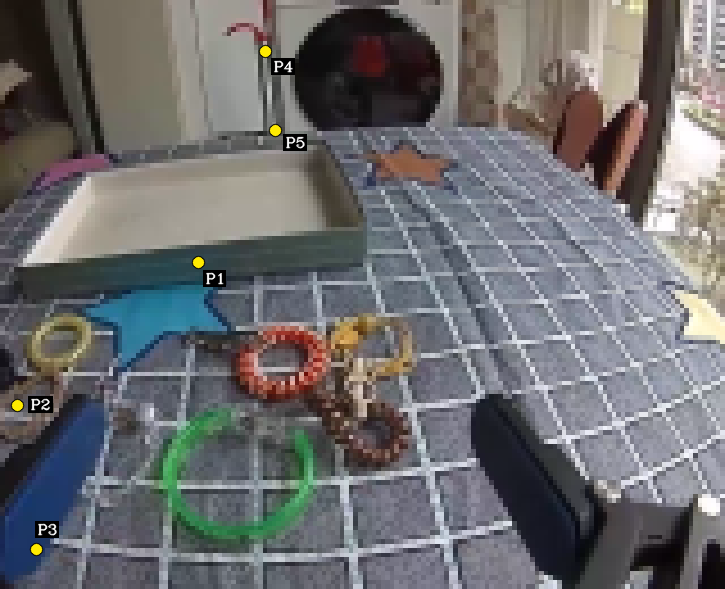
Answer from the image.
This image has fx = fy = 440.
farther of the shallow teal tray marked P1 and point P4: Point P4.
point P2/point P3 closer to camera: Point P3.
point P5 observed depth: 1276 mm.
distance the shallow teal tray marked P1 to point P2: 171 mm.
